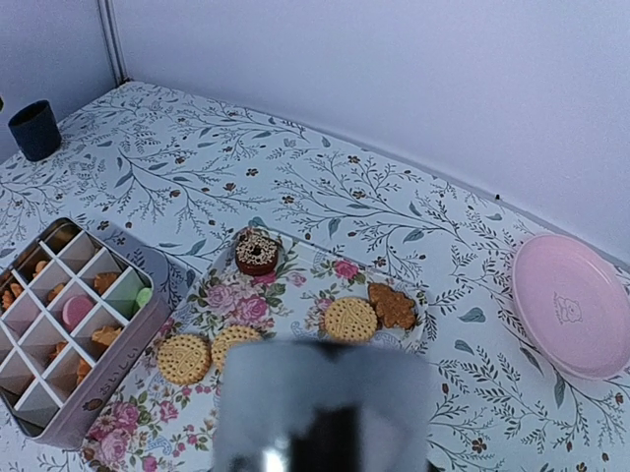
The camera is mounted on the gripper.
Is nudging the round tan cookie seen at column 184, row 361 to the right in the camera frame the way to close the gap between it and the gripper?
yes
Where, right or left, would the round tan cookie be in a top-bottom flipped copy of the picture?
left
If the hand sits mid-frame, which side of it, left or right, has more room to spare because of the box seen at column 30, row 329?
right
